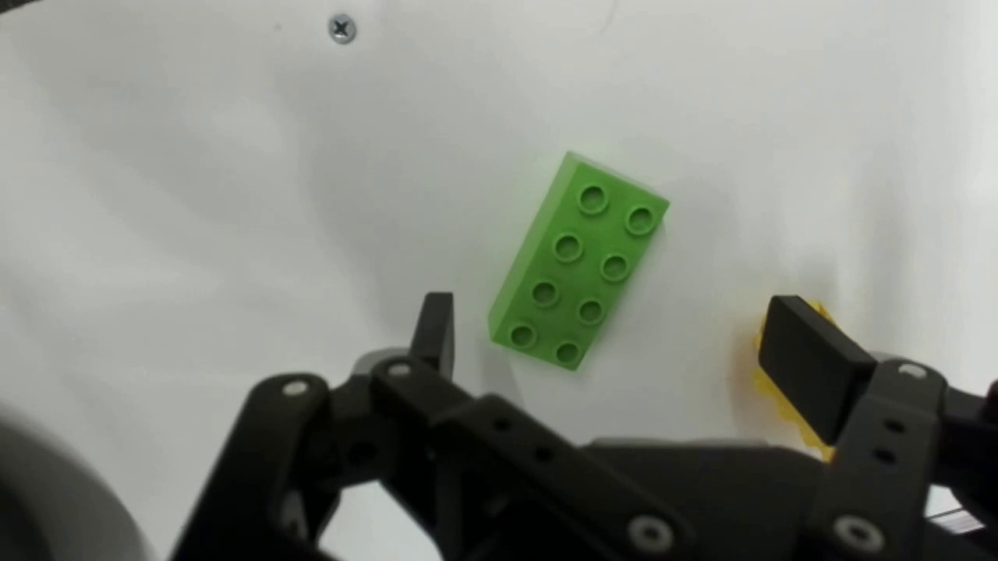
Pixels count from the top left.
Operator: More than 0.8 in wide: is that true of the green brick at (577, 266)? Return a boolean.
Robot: True
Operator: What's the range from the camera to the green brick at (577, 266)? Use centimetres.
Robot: 17.9
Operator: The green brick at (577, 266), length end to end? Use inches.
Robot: 2.6
